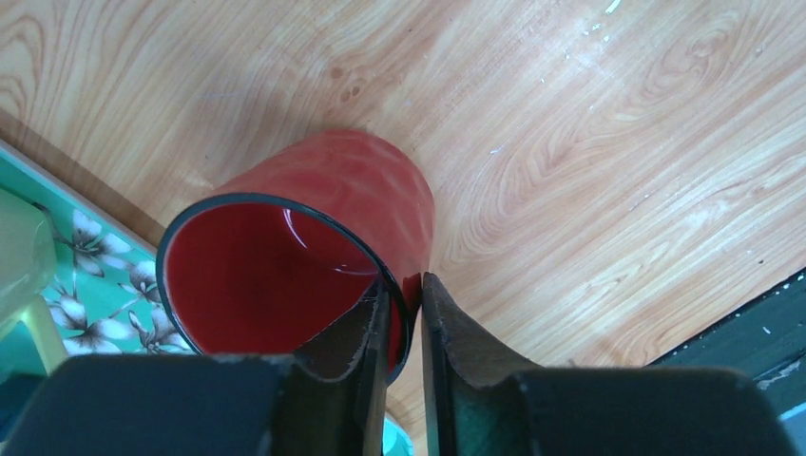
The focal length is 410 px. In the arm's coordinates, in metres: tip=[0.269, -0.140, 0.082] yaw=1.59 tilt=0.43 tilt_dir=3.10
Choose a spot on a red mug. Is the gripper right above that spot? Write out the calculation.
Red mug: at (276, 252)
Spot straight below the gripper: (403, 201)
Error right in the picture ≈ -0.058 m
Error up in the picture ≈ -0.010 m
Picture right, in the arm's axes = (cos(yaw), sin(yaw)) = (cos(1.59), sin(1.59)) = (-0.019, 1.000)
Picture up, in the arm's axes = (-sin(yaw), cos(yaw)) = (-1.000, -0.019)
Move = error right × picture right + error up × picture up = -0.058 × (-0.019, 1.000) + (-0.010) × (-1.000, -0.019) = (0.011, -0.058) m
Target = tip + move = (0.269, -0.140) + (0.011, -0.058) = (0.280, -0.198) m
Length of the move = √(0.011² + (-0.058)²) = 0.059 m
Lined up (within 0.02 m)? 0.059 ≥ 0.02, so no
